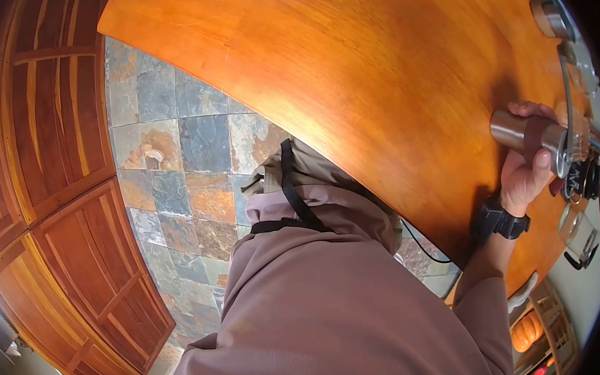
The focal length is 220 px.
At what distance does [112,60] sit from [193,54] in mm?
1352

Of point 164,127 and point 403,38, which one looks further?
point 164,127

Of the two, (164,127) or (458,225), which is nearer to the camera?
(458,225)

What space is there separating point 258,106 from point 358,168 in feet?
0.436

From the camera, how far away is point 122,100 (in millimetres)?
954

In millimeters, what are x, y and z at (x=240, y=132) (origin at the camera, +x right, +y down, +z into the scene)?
(-273, -259, 1000)

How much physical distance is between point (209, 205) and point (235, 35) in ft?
3.657

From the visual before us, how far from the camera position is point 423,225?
0.266m

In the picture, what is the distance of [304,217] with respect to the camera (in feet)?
1.303

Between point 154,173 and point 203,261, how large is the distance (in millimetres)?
665

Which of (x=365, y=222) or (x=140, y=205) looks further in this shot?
(x=140, y=205)

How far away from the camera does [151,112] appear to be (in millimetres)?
970

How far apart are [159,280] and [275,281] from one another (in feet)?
6.244

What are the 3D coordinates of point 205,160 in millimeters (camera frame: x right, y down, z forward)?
(-489, -144, 1087)

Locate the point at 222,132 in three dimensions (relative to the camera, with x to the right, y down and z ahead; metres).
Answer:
(-0.373, -0.270, 1.013)

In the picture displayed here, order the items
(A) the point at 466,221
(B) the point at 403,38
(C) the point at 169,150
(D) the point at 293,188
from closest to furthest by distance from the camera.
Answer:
1. (B) the point at 403,38
2. (A) the point at 466,221
3. (D) the point at 293,188
4. (C) the point at 169,150

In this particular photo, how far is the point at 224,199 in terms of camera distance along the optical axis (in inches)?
45.50

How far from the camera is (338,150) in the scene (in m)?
0.247

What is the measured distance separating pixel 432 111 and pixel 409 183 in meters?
0.091

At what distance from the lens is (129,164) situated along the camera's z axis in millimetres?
1137

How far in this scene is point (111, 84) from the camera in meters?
0.902

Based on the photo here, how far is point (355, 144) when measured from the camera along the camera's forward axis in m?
0.241

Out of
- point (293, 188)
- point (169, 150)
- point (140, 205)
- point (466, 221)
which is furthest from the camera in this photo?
point (140, 205)
